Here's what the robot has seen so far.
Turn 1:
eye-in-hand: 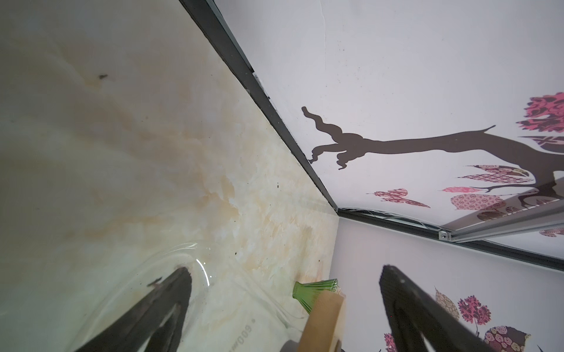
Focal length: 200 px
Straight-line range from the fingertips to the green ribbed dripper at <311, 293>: 35.8 cm.
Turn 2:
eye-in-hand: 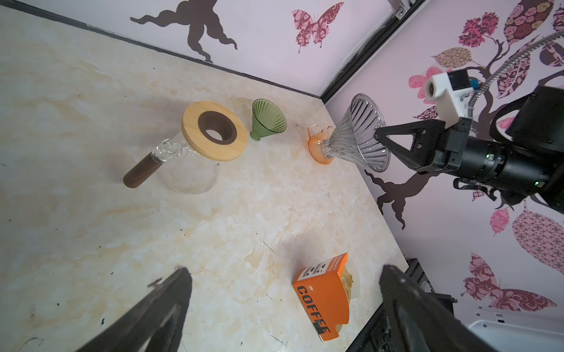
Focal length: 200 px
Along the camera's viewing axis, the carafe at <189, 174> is 37.0 cm out.
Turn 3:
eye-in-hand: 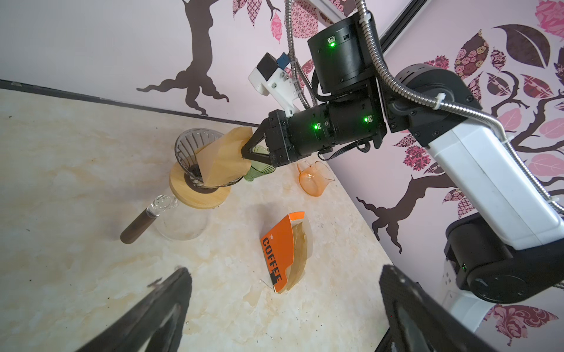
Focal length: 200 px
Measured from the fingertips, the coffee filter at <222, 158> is 24.5 cm away.
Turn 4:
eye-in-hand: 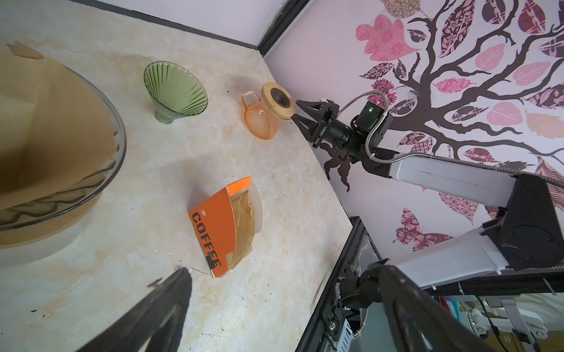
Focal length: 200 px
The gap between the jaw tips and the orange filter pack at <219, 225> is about 21.9 cm.
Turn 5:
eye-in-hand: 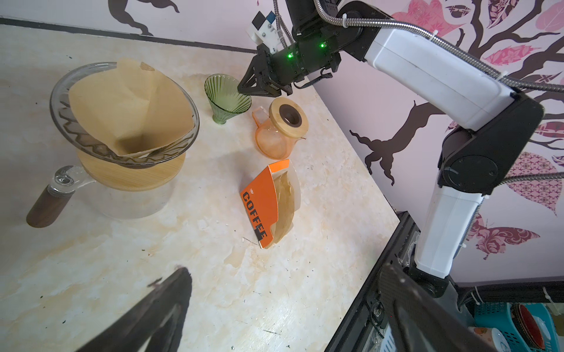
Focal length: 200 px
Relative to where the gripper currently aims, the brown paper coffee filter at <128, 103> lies 16.1 cm left and 5.2 cm up.
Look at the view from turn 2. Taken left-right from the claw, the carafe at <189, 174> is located 17.8 cm left.
